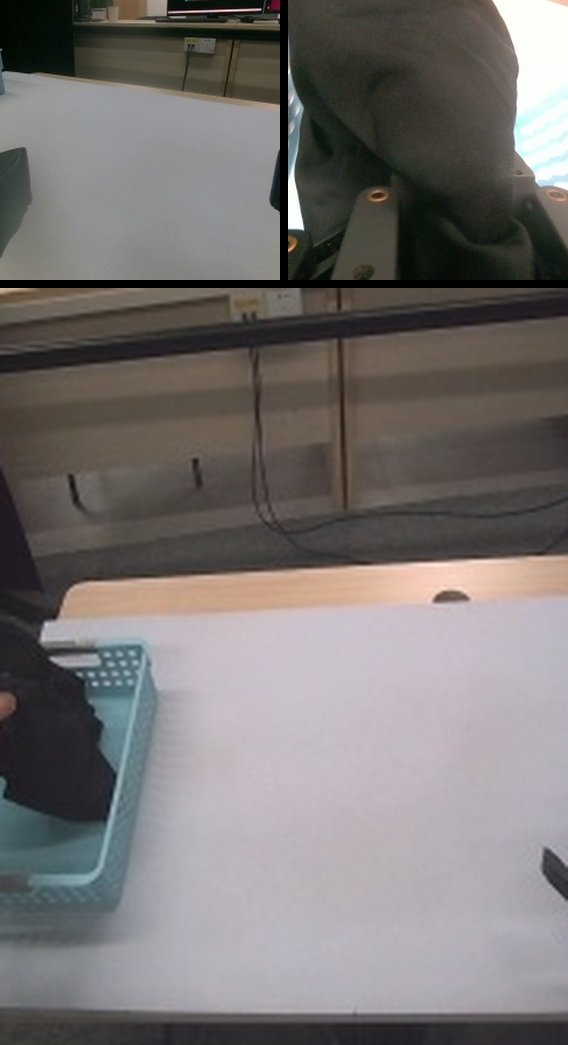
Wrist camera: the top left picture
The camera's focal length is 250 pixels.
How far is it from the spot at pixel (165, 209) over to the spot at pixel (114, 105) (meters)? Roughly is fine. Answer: Approximately 0.26 meters.
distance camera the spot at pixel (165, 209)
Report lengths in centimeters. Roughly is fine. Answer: 21 centimeters, roughly.
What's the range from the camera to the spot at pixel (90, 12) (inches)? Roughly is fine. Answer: 69 inches from the camera.
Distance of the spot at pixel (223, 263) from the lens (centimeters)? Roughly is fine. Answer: Roughly 17 centimeters from the viewpoint.
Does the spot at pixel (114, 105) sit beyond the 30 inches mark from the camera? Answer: No
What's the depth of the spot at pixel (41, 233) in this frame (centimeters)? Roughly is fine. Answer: About 19 centimeters.
